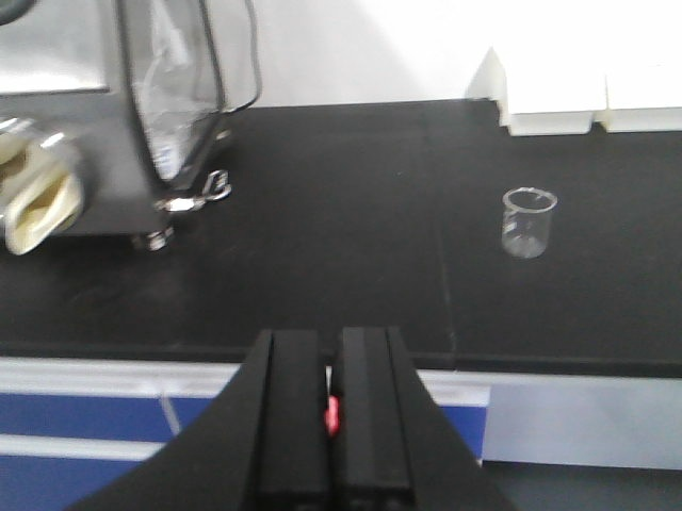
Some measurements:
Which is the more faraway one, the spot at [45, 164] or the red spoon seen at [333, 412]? spot at [45, 164]
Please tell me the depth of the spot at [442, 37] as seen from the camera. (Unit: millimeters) 1041
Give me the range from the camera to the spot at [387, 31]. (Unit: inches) 41.1
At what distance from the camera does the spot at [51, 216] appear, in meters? 0.631
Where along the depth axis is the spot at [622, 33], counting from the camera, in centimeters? 100.4
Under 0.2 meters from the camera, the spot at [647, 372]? no
